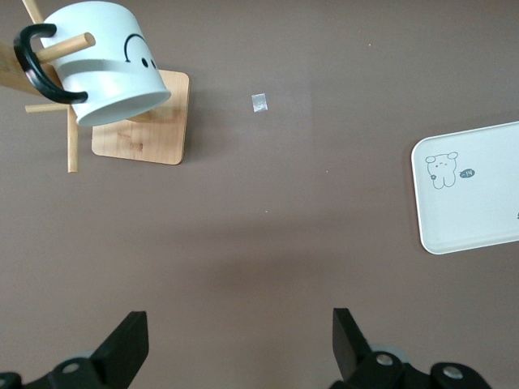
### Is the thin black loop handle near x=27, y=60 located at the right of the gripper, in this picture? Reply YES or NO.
NO

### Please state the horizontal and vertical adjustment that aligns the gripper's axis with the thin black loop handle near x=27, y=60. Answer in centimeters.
15.7 centimeters left, 15.5 centimeters up

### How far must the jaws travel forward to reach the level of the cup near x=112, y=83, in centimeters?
About 11.5 centimeters

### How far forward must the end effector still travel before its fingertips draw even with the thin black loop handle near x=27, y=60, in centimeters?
About 7.2 centimeters

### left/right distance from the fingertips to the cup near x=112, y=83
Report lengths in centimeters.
11.7 centimeters left

